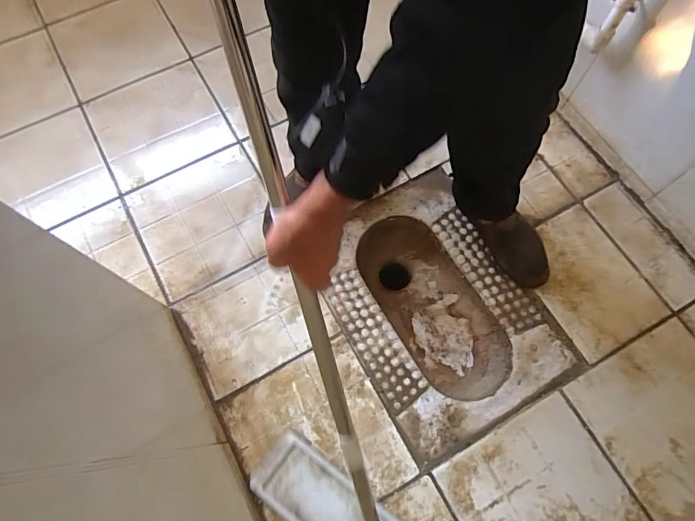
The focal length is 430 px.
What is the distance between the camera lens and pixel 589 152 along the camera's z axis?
106.9 cm

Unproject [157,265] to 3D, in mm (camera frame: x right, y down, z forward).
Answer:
(-426, 10, 973)

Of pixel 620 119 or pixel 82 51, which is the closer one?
pixel 620 119

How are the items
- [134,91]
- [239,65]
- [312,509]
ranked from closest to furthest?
[239,65] < [312,509] < [134,91]

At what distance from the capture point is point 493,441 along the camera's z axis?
2.769 feet

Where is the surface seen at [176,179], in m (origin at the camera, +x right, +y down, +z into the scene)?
(-0.414, -0.195, 1.049)

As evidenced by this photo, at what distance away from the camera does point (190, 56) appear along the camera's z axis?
3.886ft

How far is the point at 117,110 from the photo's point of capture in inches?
44.42

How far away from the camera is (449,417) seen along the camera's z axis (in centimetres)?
86.6

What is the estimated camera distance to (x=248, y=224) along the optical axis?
1.01 metres

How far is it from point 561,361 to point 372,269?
48.5cm

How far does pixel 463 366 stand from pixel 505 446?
0.665ft

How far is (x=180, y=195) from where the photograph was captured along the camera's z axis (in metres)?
1.03

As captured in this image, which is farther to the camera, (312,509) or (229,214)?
(229,214)

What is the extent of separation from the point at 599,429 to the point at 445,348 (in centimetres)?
33.9

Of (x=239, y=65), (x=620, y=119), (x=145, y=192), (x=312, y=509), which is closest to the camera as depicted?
(x=239, y=65)

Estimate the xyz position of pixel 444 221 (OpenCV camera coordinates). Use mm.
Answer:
(228, -92, 1024)

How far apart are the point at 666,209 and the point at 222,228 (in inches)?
39.36

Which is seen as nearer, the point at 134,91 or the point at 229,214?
the point at 229,214

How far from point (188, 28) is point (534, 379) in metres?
1.26

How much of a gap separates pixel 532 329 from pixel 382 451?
40.5 cm

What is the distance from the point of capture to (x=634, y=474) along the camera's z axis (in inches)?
32.10

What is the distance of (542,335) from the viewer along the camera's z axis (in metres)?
0.92
